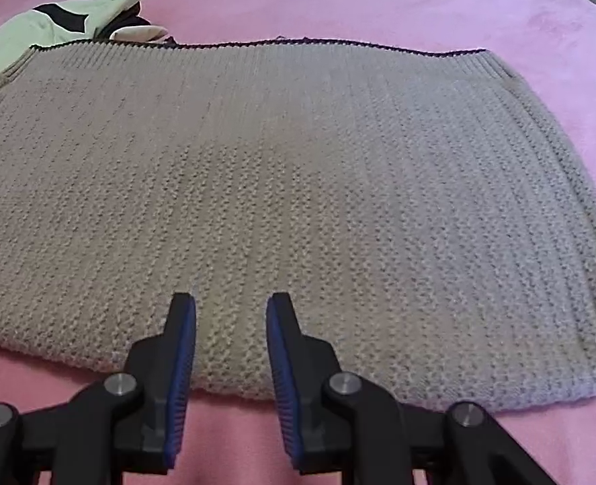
How far does the camera sit from the grey knitted sweater seen at (269,206)? Tell me briefly.
Roughly 22.7 cm.
